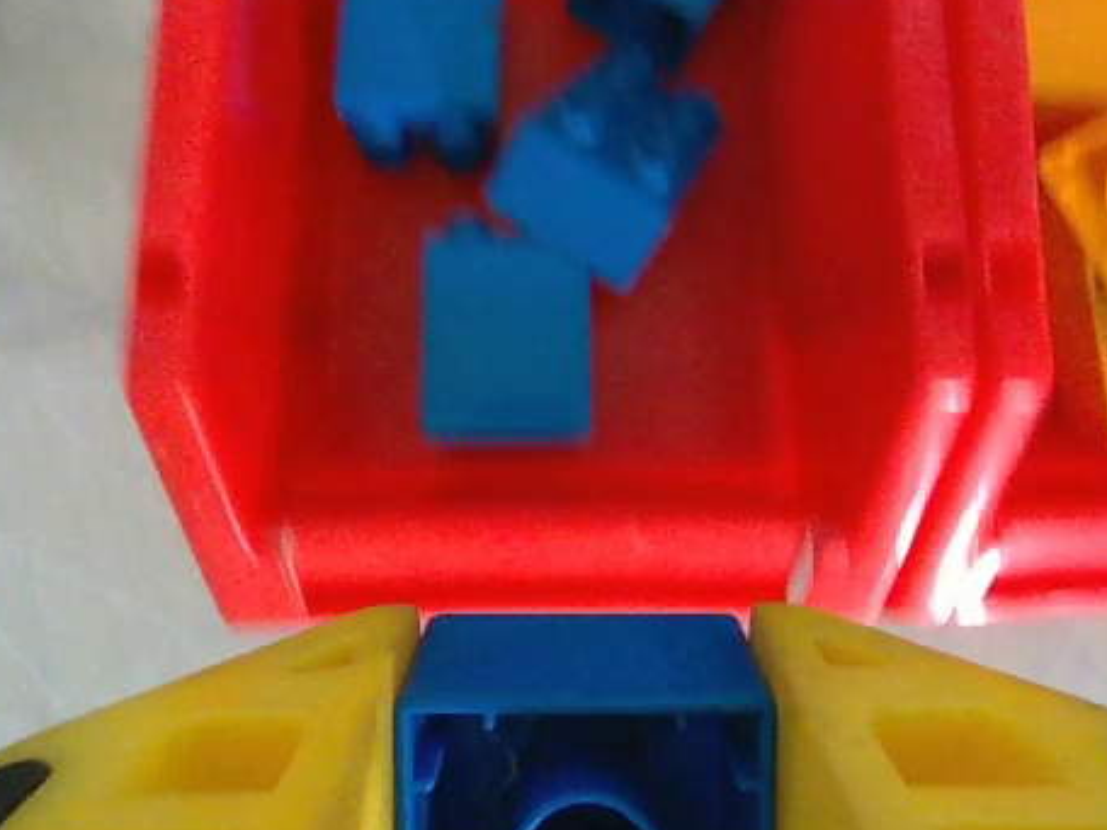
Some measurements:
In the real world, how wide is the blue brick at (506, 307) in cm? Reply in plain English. Roughly 3.1 cm.
